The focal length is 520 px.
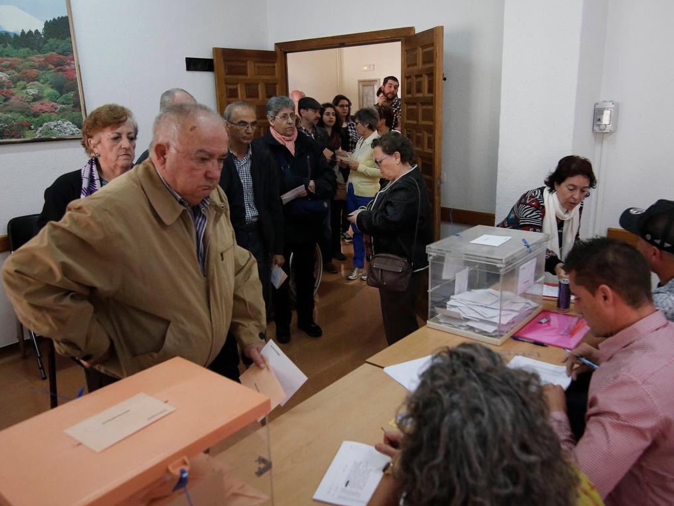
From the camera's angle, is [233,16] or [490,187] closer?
[490,187]

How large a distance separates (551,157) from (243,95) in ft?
10.4

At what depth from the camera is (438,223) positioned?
4473 mm

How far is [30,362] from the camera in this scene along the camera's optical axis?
375cm

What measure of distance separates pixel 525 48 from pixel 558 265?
1548 mm

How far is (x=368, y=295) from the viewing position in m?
4.77

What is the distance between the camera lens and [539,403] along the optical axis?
819mm

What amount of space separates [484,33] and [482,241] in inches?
101

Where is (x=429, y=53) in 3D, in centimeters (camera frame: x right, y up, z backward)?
(72, 157, -403)

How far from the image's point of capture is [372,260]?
291 centimetres

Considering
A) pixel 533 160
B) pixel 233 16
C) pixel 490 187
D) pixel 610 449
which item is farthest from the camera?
pixel 233 16

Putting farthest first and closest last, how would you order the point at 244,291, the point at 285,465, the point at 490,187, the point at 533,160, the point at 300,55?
the point at 300,55 > the point at 490,187 > the point at 533,160 > the point at 244,291 > the point at 285,465

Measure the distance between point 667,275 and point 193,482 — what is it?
170 centimetres

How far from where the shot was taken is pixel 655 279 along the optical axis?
3290 mm

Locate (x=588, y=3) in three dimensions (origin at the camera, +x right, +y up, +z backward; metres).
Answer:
(1.53, 1.52, -3.09)

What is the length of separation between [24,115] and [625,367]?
4.06m

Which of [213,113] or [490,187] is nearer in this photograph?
[213,113]

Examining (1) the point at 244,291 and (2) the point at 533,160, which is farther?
(2) the point at 533,160

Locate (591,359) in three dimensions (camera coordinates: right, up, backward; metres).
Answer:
(0.86, -0.36, -1.71)

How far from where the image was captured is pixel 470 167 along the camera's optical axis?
444cm

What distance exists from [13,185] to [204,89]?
1.96 m

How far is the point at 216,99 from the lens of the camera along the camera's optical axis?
5161 mm

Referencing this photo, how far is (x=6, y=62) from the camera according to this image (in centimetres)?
362
